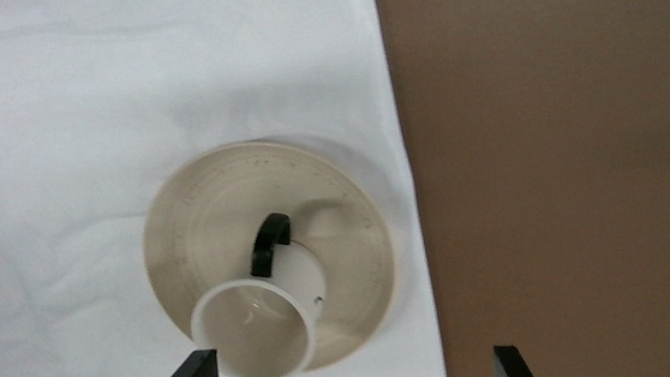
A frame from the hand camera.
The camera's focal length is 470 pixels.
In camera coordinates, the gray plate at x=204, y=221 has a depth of 43 cm.
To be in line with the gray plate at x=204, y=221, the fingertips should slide 16 cm to the left.
